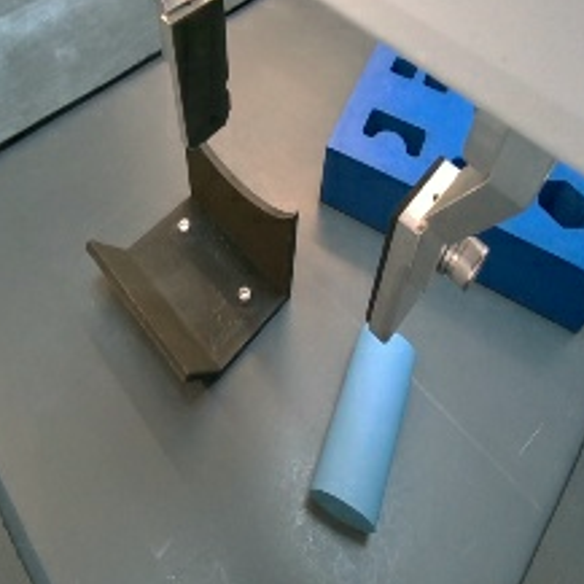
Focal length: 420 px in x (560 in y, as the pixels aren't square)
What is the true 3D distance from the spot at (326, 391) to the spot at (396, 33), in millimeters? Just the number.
250
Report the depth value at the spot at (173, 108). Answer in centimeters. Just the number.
44.0
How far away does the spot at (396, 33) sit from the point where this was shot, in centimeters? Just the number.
7.6
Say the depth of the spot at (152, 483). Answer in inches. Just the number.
10.6
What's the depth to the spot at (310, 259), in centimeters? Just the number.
36.2
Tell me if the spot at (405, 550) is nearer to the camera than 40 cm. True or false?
true
